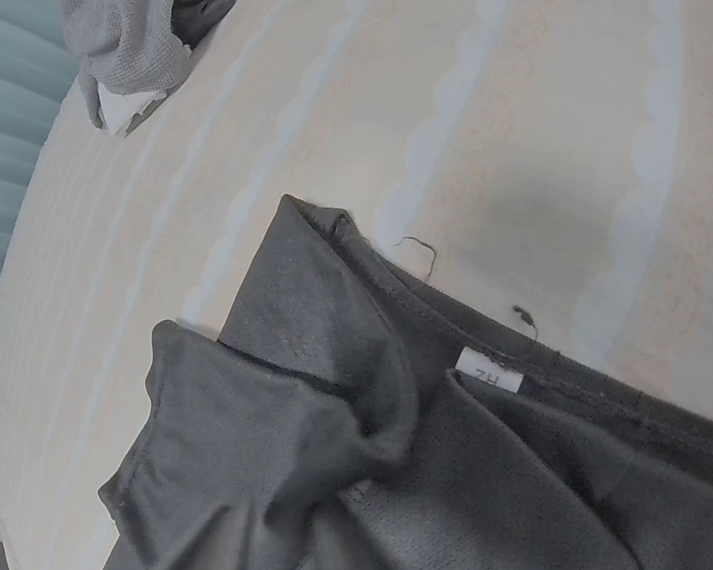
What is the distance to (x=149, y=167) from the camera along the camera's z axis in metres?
0.221

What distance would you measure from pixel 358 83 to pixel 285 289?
0.107 metres

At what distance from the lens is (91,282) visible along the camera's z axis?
235 millimetres

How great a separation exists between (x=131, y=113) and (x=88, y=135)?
9.79 inches

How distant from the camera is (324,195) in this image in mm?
140

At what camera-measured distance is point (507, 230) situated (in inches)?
4.22

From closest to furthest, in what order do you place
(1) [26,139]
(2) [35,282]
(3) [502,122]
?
(3) [502,122], (2) [35,282], (1) [26,139]

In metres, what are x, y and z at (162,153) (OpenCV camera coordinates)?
(-0.145, -0.109, 0.216)

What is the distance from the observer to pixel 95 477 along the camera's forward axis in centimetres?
17.6

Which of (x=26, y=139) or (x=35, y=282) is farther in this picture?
(x=26, y=139)

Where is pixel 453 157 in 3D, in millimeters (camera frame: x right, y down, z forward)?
(37, -47, 120)

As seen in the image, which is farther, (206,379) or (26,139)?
(26,139)

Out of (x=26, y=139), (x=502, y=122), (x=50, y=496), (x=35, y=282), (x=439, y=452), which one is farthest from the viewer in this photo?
(x=26, y=139)

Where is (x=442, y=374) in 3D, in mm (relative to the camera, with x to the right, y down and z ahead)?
(28, 27, 100)

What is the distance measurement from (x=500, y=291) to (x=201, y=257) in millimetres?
146

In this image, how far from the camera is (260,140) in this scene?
0.166 m

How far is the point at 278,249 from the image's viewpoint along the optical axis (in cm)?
13.2

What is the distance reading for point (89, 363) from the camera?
208mm

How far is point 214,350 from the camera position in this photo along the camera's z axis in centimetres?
12.8

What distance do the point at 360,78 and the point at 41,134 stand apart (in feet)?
4.780

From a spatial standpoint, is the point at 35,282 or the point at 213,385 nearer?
the point at 213,385

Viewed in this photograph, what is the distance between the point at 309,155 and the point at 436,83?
0.211ft

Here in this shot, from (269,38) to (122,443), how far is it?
29.8 cm
